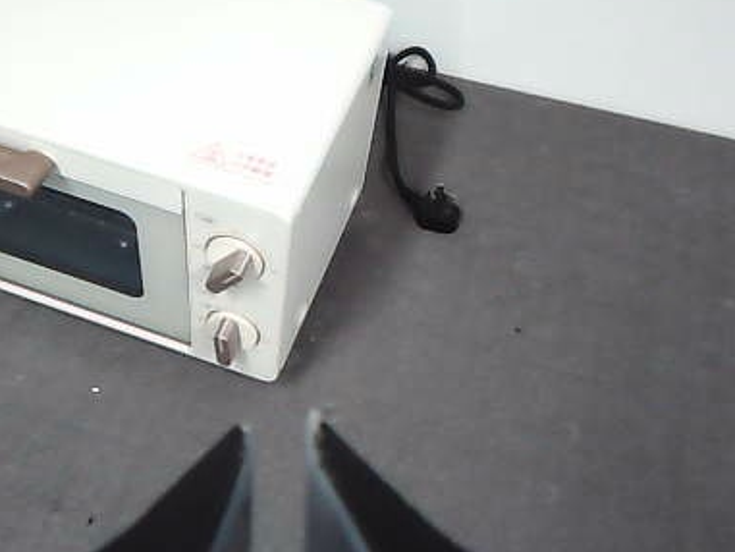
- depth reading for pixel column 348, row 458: 11.6 cm
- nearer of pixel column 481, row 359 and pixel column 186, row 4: pixel column 186, row 4
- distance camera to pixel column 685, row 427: 65.9 cm
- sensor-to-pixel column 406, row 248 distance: 72.8 cm
